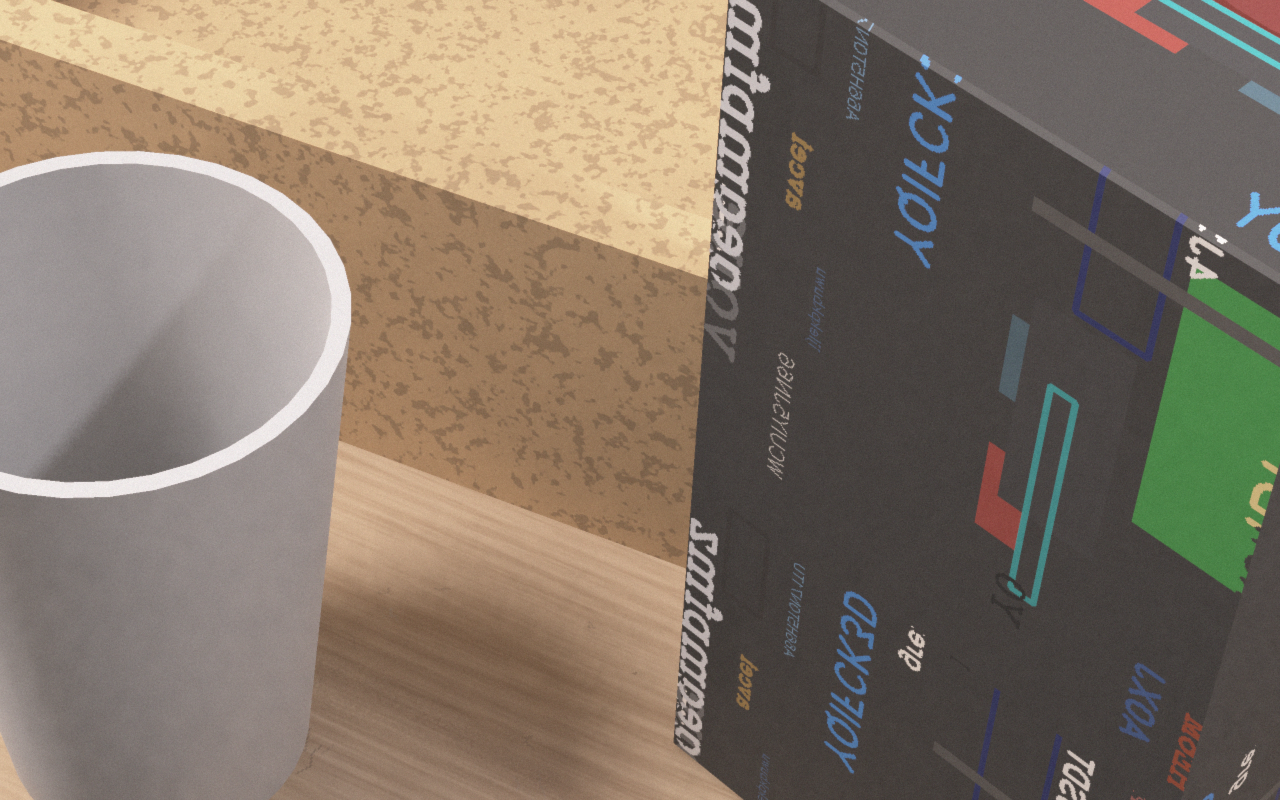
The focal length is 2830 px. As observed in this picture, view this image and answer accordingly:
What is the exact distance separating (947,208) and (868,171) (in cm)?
1.4

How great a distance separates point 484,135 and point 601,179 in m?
0.029

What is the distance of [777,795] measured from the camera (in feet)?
1.587

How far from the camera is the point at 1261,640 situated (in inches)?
15.22

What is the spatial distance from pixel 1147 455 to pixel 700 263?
0.129m

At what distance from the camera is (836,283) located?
39.7 cm

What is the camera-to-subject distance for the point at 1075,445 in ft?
1.237

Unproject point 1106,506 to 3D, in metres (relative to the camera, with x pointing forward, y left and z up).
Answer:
(0.379, -0.063, -0.014)

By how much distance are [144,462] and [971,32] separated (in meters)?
0.191

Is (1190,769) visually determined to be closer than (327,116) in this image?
Yes

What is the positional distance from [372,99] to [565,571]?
0.139 m

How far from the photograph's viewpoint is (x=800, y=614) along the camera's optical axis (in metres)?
0.449

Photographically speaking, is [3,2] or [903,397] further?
[3,2]

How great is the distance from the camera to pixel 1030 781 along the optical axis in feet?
1.396

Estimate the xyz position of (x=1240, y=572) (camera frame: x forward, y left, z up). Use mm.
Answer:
(366, -78, -22)

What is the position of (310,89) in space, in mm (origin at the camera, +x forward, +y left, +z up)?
(507, 59, 56)

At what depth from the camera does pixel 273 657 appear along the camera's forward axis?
18.00 inches

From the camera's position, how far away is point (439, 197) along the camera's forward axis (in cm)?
49.2

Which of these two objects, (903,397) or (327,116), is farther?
(327,116)

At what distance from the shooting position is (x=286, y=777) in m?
0.493

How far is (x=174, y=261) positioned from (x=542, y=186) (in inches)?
2.64
